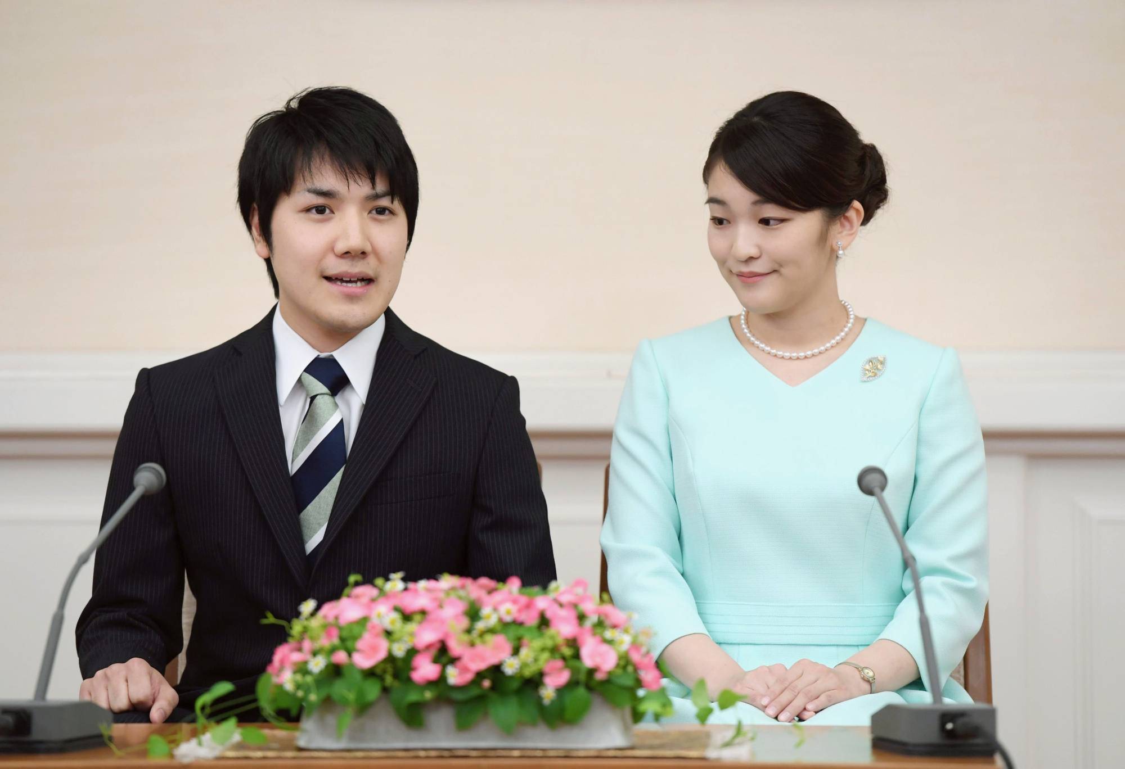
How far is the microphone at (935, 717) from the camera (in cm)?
599.6
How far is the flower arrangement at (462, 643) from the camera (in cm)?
597.9
